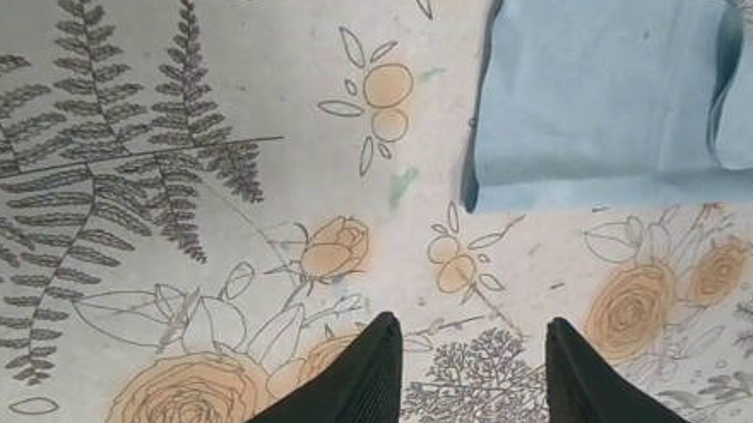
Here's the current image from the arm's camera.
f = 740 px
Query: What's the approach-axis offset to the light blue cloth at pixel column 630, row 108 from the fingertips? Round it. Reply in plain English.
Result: The forward distance from the fingertips along the approach axis to the light blue cloth at pixel column 630, row 108 is 9 cm.
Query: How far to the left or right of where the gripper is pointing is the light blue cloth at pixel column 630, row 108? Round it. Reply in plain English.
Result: The left/right gap between the gripper fingers and the light blue cloth at pixel column 630, row 108 measures 5 cm right.
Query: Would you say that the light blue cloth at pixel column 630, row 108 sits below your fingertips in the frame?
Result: No.
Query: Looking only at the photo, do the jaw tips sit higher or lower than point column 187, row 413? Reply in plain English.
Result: In the photo, the jaw tips appear higher than point column 187, row 413.
